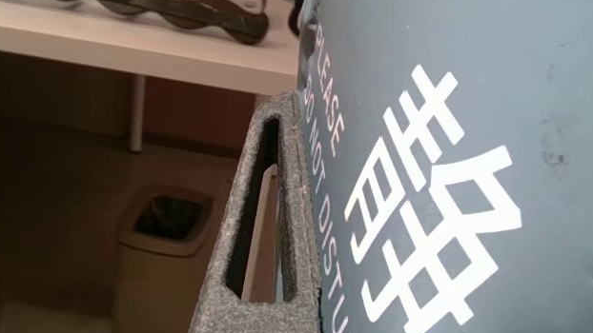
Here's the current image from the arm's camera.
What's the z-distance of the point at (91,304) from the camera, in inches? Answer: Somewhere near 54.6 inches.
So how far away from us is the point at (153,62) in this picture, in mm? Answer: Around 748 millimeters.
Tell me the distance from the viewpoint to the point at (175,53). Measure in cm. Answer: About 74.6 centimeters.
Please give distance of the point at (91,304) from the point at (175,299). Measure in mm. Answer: My estimate is 287 millimeters.
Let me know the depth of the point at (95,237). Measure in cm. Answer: It's about 161.6 centimeters away.
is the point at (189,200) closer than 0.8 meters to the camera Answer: no
